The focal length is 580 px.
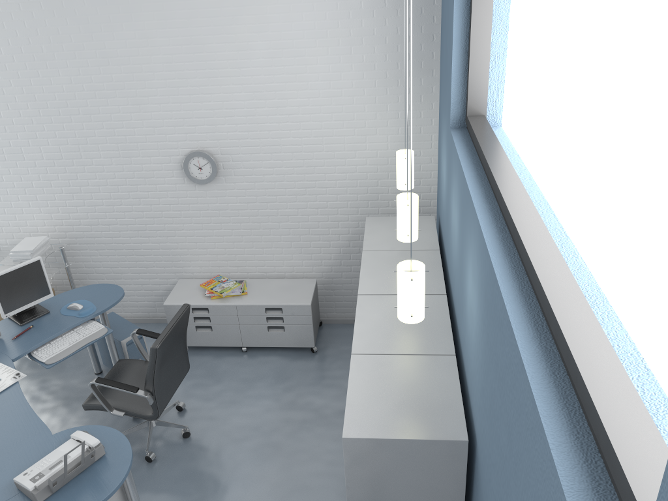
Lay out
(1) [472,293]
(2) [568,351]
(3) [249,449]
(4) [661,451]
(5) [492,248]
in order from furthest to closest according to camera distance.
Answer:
(3) [249,449]
(1) [472,293]
(5) [492,248]
(2) [568,351]
(4) [661,451]

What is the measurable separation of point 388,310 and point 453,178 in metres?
0.83

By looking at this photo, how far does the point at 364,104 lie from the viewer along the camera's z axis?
14.2 ft

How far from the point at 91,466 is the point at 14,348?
1.38 metres

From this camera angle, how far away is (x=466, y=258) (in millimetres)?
2663

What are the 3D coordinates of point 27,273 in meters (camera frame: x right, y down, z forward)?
(-2.15, 0.16, 4.06)

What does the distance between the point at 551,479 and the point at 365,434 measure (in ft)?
4.29

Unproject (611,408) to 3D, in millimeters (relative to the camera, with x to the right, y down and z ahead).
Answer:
(568, 324, 1184)

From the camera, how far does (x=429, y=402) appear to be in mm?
2591

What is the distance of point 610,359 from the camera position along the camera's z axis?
1320mm

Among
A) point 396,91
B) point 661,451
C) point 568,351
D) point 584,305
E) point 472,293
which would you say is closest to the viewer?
point 661,451

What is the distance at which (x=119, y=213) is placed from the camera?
16.2 ft

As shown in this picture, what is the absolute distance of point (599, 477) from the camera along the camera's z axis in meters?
1.15

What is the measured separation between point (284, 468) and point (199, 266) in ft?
6.71

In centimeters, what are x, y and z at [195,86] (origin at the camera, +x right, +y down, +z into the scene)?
(-105, -124, 438)

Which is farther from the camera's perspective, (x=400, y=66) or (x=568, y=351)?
(x=400, y=66)

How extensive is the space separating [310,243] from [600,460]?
12.6 feet

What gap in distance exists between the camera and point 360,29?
4091 mm

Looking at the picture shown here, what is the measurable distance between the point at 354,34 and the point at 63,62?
222 cm

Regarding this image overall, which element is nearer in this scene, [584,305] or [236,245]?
[584,305]

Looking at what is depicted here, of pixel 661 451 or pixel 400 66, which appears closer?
pixel 661 451

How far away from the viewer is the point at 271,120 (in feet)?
14.6

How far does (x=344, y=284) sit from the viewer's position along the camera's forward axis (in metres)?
5.06
